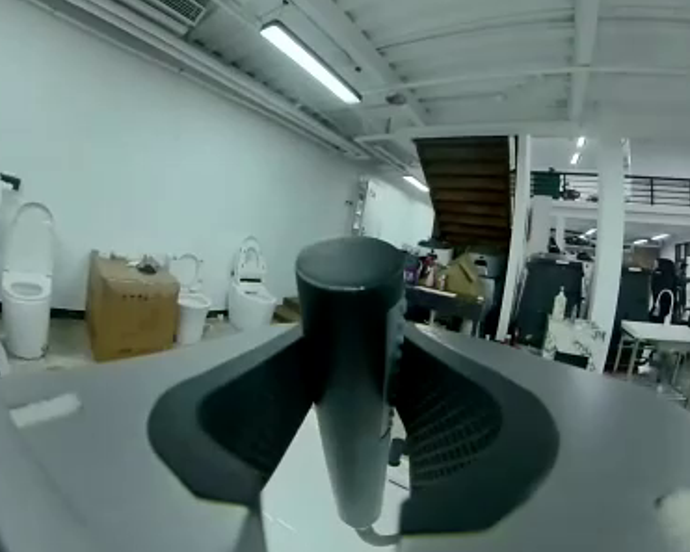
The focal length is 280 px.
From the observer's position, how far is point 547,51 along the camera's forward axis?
1.41 meters

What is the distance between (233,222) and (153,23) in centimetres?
222.8

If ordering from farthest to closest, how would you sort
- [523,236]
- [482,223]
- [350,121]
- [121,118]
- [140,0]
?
[482,223] → [350,121] → [523,236] → [121,118] → [140,0]

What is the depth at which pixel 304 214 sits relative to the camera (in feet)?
13.39

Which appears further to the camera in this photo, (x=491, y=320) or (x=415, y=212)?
(x=415, y=212)

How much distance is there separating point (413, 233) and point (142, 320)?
601.2 centimetres

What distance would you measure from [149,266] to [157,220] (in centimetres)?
56.9

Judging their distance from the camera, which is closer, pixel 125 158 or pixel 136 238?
pixel 125 158

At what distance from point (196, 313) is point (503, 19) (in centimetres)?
346.4

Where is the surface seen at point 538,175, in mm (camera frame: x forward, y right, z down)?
(6949, 5804, -2679)

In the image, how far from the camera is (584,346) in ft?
6.08

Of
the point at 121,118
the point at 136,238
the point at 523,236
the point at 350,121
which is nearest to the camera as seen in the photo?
the point at 121,118

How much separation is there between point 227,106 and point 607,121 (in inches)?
162.51

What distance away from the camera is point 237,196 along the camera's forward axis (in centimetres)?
312.3

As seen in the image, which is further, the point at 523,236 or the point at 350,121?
the point at 350,121

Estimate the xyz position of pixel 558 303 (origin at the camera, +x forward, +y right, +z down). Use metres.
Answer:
(2.231, 1.898, 0.356)

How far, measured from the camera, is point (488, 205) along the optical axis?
3942 millimetres

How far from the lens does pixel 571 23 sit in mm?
1051

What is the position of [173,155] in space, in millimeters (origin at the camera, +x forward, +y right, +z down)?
(2402, -1746, -1111)

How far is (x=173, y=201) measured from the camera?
256.7cm

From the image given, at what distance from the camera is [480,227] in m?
4.39

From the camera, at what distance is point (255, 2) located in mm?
1459

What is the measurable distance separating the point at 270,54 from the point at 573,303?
3.94m
